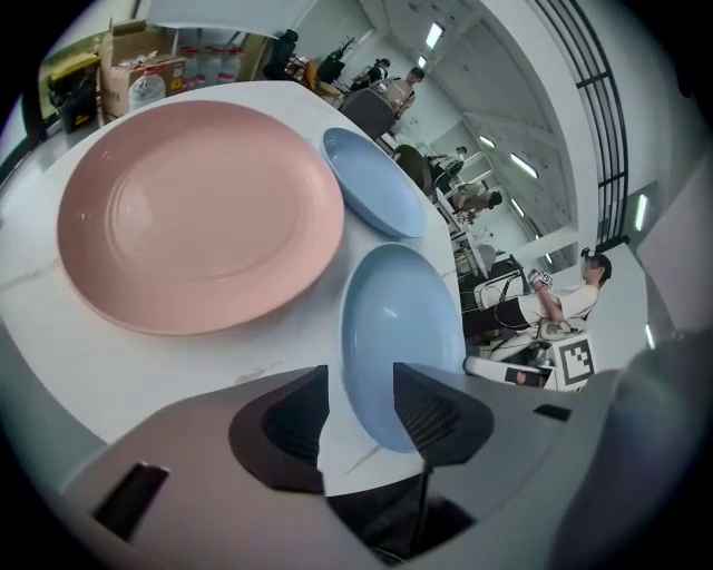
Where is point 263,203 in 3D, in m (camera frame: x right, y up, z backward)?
(-0.093, 0.077, -0.142)

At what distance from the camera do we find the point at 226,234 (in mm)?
113

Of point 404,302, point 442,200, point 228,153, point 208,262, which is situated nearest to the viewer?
point 208,262

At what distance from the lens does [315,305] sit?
0.501 feet

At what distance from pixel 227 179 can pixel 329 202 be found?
10.7 cm

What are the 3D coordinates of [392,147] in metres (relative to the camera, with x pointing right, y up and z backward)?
(0.402, 1.609, -1.668)

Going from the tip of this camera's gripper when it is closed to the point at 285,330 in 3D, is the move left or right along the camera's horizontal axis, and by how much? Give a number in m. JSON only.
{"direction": "left", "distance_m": 0.067}

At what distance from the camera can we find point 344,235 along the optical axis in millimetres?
209

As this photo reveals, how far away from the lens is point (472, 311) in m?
2.153

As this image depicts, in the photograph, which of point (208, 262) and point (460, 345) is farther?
point (460, 345)

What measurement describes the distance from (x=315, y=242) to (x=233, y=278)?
0.078 metres

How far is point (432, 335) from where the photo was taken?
0.806 ft

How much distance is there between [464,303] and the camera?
230.6cm

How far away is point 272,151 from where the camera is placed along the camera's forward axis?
15.4 cm

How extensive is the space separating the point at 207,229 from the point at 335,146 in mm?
261

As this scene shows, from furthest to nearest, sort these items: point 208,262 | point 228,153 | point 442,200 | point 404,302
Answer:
point 442,200 → point 404,302 → point 228,153 → point 208,262

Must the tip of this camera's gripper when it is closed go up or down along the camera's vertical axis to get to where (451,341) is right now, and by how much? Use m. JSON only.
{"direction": "down", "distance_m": 0.044}

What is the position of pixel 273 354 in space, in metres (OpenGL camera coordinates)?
(-0.065, -0.055, -0.115)

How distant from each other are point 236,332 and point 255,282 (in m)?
0.040

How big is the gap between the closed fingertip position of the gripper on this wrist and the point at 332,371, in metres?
0.050

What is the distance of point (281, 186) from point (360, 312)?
16.4 cm

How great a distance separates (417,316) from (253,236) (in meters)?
0.227

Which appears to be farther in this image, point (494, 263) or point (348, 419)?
point (494, 263)

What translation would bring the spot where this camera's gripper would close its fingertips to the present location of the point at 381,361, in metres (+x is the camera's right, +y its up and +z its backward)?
(0.017, -0.035, -0.068)

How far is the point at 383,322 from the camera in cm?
20.0

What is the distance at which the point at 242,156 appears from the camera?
13.5cm
